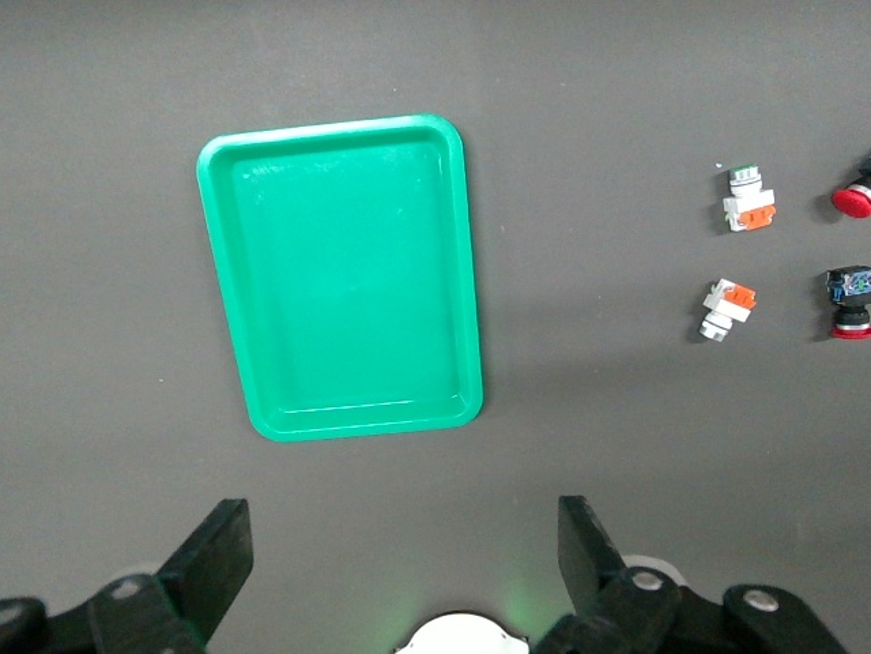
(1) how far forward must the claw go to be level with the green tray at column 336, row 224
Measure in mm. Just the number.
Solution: 410
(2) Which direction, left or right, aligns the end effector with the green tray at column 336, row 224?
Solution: left
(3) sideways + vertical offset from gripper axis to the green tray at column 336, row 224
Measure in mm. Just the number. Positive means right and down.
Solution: [-100, -142]
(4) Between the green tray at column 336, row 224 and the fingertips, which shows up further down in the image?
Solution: the fingertips
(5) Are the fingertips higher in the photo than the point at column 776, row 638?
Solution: yes
